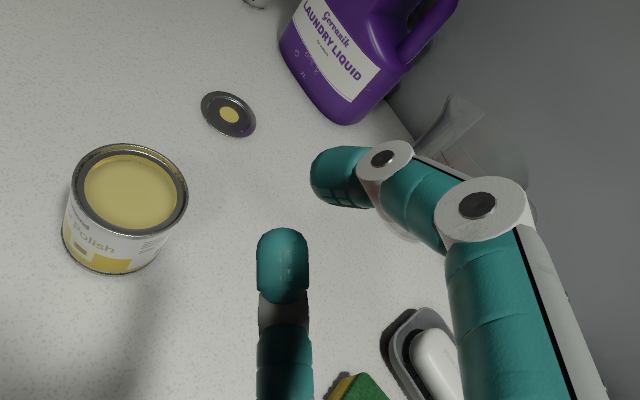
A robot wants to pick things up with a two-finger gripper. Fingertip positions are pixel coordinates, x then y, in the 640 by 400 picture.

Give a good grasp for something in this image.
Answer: [[55, 192], [181, 235]]

